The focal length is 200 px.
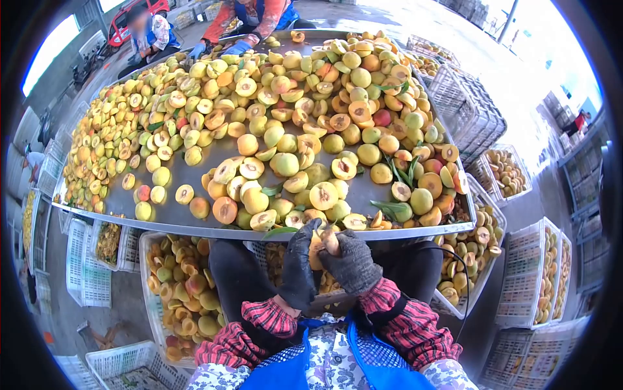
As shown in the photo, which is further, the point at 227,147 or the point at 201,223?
the point at 227,147

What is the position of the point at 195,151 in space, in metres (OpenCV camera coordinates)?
(-0.352, -0.123, 0.528)

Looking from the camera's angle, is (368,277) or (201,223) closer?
(368,277)

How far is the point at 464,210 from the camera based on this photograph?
1.535ft

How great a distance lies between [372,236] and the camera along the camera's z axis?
1.334ft

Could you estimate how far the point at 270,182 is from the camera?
540 millimetres

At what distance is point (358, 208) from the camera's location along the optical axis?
0.49 meters

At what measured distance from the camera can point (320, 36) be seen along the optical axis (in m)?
1.03

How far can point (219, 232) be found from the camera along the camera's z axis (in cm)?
42.0

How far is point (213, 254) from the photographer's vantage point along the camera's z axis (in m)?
0.39

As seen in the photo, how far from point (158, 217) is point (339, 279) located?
545mm

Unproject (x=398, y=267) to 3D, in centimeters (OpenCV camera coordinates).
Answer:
(23.0, 19.8, 46.1)

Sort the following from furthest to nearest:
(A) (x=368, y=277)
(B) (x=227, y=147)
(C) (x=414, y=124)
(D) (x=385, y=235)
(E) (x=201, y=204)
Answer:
(B) (x=227, y=147) > (C) (x=414, y=124) > (E) (x=201, y=204) > (D) (x=385, y=235) > (A) (x=368, y=277)

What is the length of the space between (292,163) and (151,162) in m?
0.48

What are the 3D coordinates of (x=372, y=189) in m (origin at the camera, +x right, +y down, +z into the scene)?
(0.165, -0.008, 0.518)

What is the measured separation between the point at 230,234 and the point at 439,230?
1.618ft

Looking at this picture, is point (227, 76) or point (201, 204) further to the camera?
point (227, 76)

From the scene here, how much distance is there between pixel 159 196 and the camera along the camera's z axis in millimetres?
481

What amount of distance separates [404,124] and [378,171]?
0.20 metres

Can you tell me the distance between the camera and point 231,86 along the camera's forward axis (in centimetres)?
57.7

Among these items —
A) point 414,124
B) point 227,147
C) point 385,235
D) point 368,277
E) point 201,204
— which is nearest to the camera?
point 368,277

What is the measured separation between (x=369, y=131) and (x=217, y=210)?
457mm

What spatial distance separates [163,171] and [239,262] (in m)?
0.40
